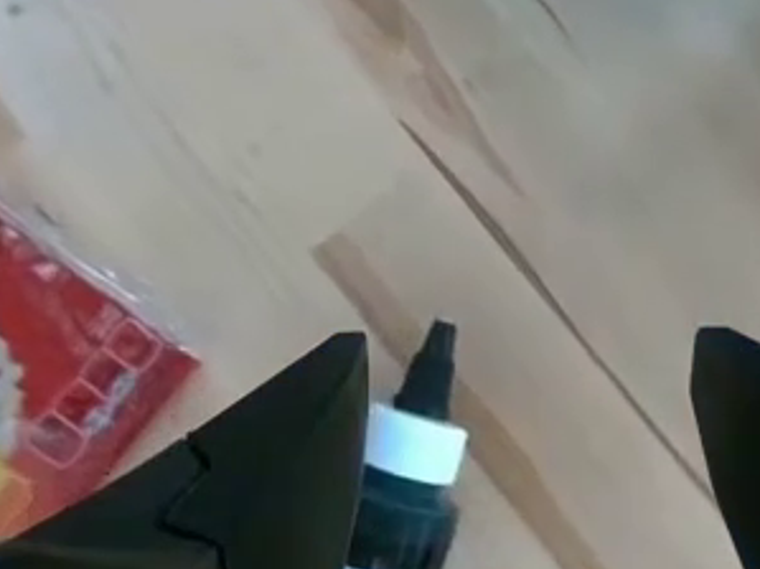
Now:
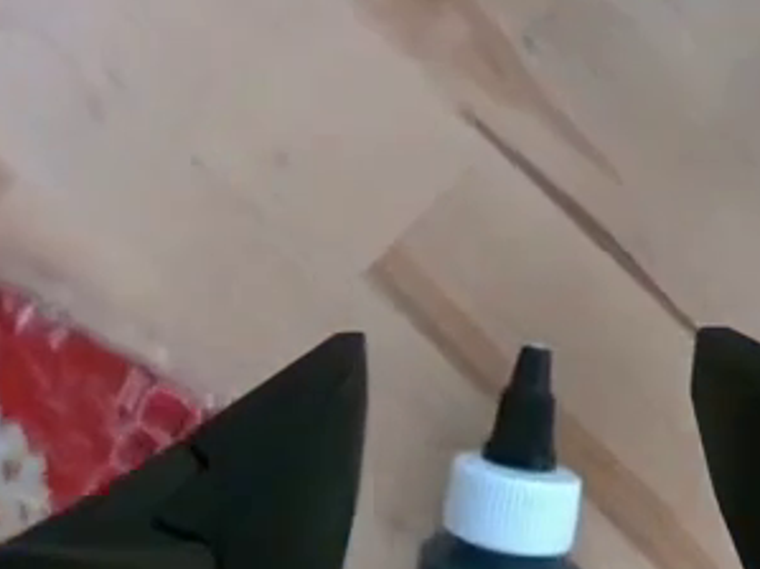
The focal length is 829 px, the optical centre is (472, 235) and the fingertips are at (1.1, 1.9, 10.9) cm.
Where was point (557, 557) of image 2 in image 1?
[445, 486]
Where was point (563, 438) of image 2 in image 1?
[455, 395]
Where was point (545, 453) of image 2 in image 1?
[441, 405]
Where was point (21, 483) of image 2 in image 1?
[0, 387]
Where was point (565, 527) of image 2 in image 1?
[452, 463]
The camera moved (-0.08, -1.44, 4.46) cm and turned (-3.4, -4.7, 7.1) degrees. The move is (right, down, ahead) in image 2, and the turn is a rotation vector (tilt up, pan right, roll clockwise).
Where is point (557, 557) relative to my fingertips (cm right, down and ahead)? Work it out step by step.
Match in image 1: (445, 486)
Lens distortion: small
Corrected for the turn = (445, 486) rotated by (3.4, 4.7, -7.1) degrees = (541, 431)
Disparity in y = 431 - 557 = -126 px
Pixels from centre = 431 - 235 = 196 px
Depth = (focal length × move down - pixels from centre × move ahead) / disparity = (829 × (-1.44) - 196 × 4.46) / (-126) = (-1193.76 - 874.16) / (-126) = -2067.92 / (-126) = 16.4 cm
Right of the camera = (x - centre x) × depth / focal length = (557 - 472) × 16.4 / 829 = 1.7 cm
Down from the camera = (y - centre y) × depth / focal length = (557 - 235) × 16.4 / 829 = 6.4 cm
From the fingertips = (right, down, depth) - fingertips = (1.7, 6.4, 16.4) - (1.1, 1.9, 10.9) = (0.6, 4.5, 5.5) cm
Between the fingers? no
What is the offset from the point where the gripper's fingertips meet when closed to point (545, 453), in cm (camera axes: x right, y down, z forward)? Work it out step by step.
Match in image 1: (441, 405)
Lens distortion: small
Corrected for the turn = (441, 405) rotated by (3.4, 4.7, -7.1) degrees = (527, 353)
Disparity in y = 353 - 453 = -100 px
Pixels from centre = 353 - 235 = 118 px
Depth = (focal length × move down - pixels from centre × move ahead) / disparity = (829 × (-1.44) - 118 × 4.46) / (-100) = (-1193.76 - 526.28) / (-100) = -1720.04 / (-100) = 17.2 cm
Right of the camera = (x - centre x) × depth / focal length = (545 - 472) × 17.2 / 829 = 1.5 cm
Down from the camera = (y - centre y) × depth / focal length = (453 - 235) × 17.2 / 829 = 4.5 cm
From the fingertips = (right, down, depth) - fingertips = (1.5, 4.5, 17.2) - (1.1, 1.9, 10.9) = (0.4, 2.6, 6.3) cm
Between the fingers? no
